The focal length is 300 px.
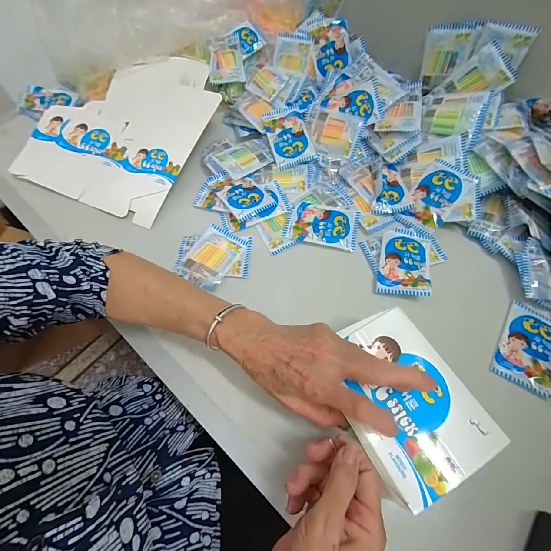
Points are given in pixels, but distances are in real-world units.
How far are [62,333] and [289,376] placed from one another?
2.619 feet

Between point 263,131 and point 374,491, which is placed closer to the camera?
point 374,491

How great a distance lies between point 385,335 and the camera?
0.965ft

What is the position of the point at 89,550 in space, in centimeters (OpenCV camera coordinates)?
(-12.7, 18.9, 20.4)

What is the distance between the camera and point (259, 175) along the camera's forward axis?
486 mm

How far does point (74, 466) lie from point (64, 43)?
718mm

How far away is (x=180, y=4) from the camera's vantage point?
2.016ft

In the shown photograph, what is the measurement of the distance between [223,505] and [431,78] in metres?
0.695

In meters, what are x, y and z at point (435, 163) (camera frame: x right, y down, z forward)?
(0.238, -0.167, 0.441)

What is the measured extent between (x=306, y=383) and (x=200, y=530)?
0.798 ft

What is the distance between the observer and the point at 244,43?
56.2cm

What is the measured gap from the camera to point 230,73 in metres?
0.539

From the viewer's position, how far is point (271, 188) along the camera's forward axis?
18.54 inches

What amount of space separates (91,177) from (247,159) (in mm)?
254

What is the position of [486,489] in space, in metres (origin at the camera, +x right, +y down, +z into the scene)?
(0.212, 0.215, 0.298)

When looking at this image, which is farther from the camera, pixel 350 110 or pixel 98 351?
pixel 98 351

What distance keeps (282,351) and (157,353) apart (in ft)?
0.606

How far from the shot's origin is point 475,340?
362 mm

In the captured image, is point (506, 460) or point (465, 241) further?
point (465, 241)

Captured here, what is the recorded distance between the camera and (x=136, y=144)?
49.9 cm

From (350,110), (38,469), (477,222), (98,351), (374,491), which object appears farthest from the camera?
(98,351)

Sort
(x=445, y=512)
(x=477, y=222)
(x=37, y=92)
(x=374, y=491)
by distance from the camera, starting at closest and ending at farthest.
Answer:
1. (x=374, y=491)
2. (x=445, y=512)
3. (x=477, y=222)
4. (x=37, y=92)

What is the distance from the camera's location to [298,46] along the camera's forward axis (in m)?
0.532
